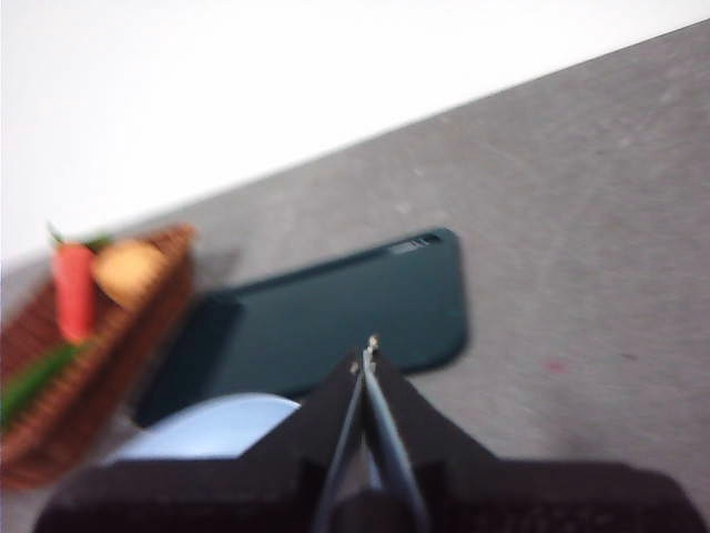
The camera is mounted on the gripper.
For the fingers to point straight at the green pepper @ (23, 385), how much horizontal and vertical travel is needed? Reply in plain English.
29.2 centimeters to the left and 18.0 centimeters down should do it.
